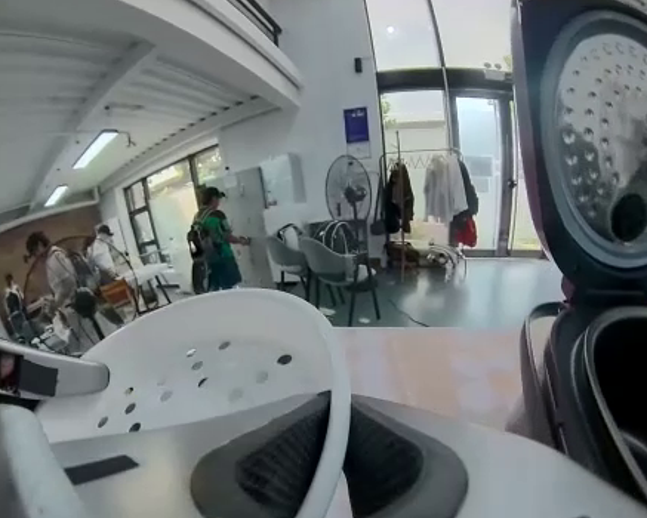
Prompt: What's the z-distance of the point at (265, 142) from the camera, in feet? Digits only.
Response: 9.9

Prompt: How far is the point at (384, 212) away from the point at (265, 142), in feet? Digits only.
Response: 6.2

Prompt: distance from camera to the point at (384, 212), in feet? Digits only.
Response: 8.9

